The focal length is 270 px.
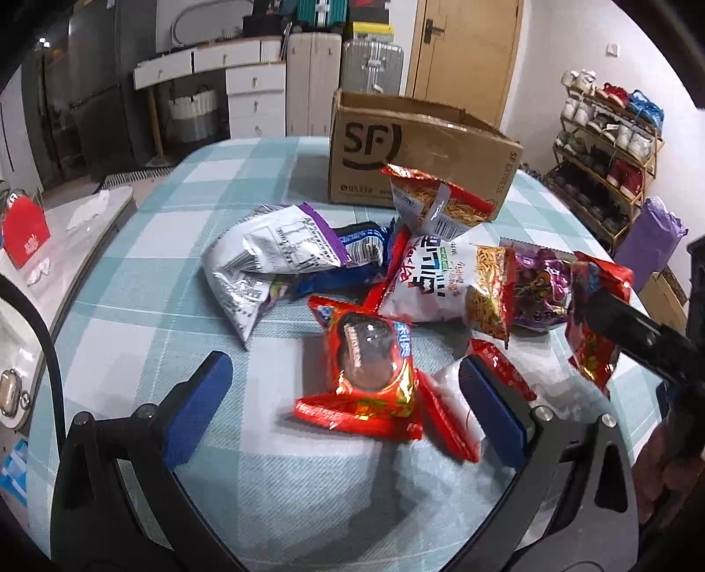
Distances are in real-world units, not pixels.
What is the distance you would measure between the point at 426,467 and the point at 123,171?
110.81 inches

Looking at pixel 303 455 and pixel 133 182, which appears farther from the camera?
pixel 133 182

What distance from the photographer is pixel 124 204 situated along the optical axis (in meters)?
0.552

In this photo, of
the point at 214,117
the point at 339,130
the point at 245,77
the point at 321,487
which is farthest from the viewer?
the point at 214,117

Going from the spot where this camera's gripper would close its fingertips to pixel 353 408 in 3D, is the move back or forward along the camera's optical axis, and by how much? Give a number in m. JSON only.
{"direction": "forward", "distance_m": 0.025}

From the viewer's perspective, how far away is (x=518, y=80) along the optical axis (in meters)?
1.981

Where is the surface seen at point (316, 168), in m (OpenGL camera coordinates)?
(-0.050, 0.189, -0.443)

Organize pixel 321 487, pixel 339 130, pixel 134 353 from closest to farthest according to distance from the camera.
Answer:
pixel 321 487
pixel 134 353
pixel 339 130

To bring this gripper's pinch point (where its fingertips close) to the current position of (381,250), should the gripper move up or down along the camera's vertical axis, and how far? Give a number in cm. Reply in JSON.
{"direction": "up", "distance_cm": 5.8}

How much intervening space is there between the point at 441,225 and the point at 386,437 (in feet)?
0.633

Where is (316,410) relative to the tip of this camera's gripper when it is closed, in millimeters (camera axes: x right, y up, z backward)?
(-17, -46, -22)

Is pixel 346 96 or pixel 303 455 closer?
pixel 303 455

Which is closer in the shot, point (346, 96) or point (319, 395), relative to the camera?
point (319, 395)

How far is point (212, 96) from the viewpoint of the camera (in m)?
1.551

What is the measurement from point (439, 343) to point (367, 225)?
12.3 cm

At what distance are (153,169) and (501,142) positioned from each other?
2465 mm

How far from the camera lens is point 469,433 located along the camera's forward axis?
141 millimetres

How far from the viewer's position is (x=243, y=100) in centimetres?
155.2

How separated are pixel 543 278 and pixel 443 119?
13.91 inches

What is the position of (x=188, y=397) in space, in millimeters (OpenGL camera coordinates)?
(-51, -39, -72)

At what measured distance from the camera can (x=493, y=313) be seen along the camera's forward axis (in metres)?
0.193

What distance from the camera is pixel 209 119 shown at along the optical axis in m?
1.677

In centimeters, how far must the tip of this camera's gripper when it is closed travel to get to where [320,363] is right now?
7.6

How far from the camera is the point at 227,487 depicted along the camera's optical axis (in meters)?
0.123

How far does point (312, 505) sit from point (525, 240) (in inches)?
15.59

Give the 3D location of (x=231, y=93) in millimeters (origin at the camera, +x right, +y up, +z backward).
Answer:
(-813, 1329, -1493)

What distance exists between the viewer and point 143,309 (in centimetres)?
21.0
